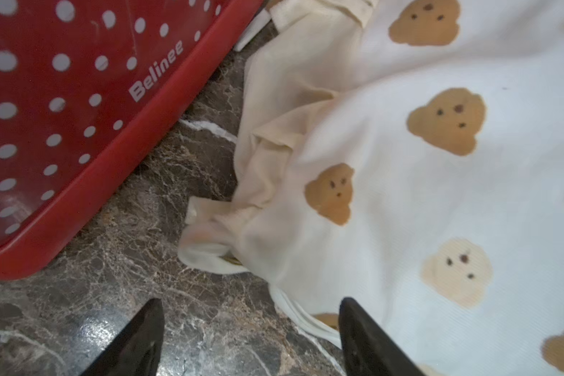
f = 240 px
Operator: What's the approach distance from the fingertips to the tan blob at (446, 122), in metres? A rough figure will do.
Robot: 0.06
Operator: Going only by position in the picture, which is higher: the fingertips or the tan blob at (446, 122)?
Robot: the tan blob at (446, 122)
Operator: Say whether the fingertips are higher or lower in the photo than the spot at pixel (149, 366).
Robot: higher
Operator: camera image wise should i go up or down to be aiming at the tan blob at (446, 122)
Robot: up
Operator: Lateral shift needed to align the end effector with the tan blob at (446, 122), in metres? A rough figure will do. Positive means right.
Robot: 0.10
